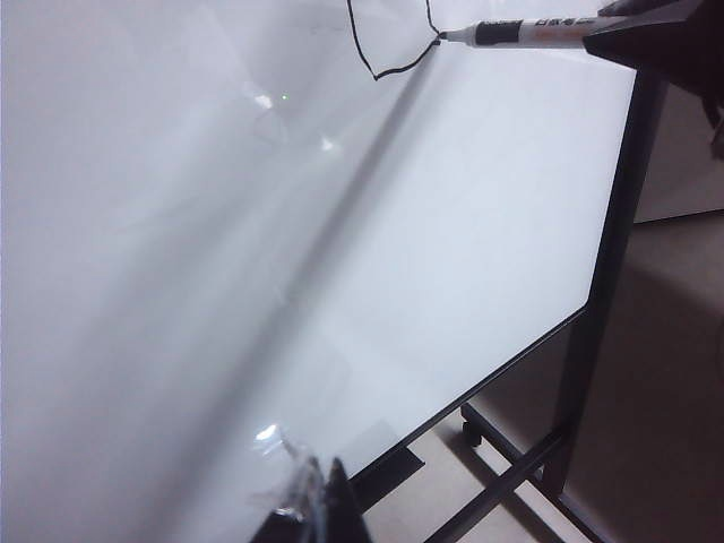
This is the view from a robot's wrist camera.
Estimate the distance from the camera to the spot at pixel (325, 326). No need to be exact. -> 397 millimetres
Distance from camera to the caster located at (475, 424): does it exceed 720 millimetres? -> Yes
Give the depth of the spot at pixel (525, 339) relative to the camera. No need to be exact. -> 623 millimetres
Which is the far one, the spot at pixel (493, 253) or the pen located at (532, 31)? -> The spot at pixel (493, 253)
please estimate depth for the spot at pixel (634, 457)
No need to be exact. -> 1187 millimetres
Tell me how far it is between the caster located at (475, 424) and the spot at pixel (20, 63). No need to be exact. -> 1173 millimetres
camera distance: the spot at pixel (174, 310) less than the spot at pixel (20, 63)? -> No
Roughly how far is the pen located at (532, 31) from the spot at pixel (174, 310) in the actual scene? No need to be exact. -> 257 millimetres
